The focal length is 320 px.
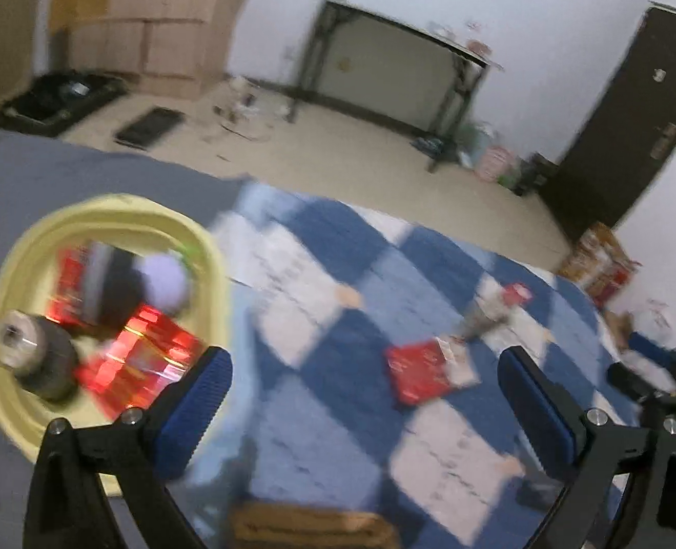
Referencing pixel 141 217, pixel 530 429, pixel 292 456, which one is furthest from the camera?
pixel 141 217

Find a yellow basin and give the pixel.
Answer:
[13,414]

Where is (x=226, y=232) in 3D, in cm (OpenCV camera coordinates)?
(-11.9, -4.4, 32.2)

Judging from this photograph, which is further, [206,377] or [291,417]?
[291,417]

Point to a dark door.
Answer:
(638, 127)

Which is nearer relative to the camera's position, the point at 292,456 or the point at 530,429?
the point at 530,429

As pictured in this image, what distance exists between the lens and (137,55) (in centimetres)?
116.8

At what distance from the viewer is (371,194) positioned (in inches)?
54.04

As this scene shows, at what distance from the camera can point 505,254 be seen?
142.4cm

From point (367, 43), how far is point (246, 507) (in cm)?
206.3

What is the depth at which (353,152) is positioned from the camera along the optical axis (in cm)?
155.5

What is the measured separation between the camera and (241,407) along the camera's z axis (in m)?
0.217

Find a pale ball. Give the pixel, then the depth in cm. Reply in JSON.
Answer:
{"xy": [164, 280], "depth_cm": 25.0}

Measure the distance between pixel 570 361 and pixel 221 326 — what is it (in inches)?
18.17

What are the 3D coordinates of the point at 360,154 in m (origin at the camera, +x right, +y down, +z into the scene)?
(0.113, -0.626, 1.572)

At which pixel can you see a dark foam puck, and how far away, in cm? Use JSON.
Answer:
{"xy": [105, 286], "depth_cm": 19.1}

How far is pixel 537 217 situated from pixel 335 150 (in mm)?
1432

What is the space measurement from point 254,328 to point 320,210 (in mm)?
180

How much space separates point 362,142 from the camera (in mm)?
1666

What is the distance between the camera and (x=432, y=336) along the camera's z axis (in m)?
0.327

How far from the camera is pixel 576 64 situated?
1.283 metres
